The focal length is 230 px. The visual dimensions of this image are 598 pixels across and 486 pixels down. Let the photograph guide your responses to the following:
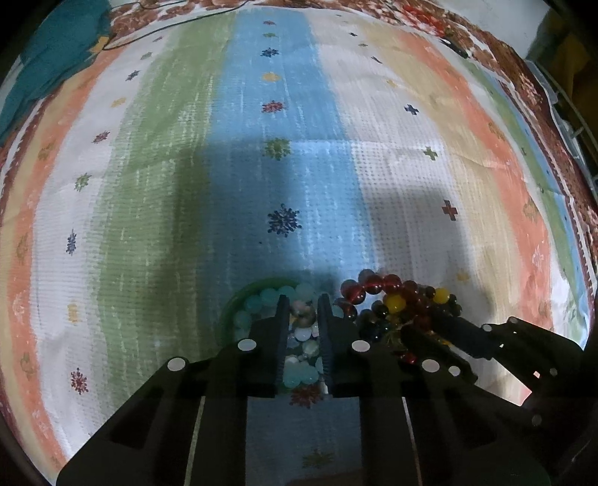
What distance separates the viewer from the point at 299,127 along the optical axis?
17.4cm

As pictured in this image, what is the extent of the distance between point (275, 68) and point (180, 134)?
0.131 m

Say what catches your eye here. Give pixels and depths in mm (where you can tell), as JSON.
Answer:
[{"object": "dark red bead bracelet", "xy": [369, 286]}, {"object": "striped cloth", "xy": [283, 123], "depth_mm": 174}, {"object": "small green dish", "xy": [232, 304], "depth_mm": 135}]

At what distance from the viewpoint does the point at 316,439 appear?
116 millimetres

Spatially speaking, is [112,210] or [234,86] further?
[234,86]

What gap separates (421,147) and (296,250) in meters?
0.158

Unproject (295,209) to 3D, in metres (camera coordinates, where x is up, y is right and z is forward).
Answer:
(0.025, -0.005, 0.155)

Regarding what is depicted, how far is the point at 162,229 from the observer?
13.9 cm

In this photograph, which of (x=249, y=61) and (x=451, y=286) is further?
(x=249, y=61)

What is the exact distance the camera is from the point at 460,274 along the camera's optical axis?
158 millimetres

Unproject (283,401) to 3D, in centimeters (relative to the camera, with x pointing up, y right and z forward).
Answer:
(-9.8, -1.3, 12.2)

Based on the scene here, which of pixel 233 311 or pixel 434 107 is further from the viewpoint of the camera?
pixel 434 107

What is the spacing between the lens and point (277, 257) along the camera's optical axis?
0.481ft

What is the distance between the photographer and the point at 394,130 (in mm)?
186

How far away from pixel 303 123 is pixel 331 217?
89 millimetres

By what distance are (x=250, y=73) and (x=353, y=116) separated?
123 millimetres

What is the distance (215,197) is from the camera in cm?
15.2

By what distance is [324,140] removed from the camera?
0.568 ft
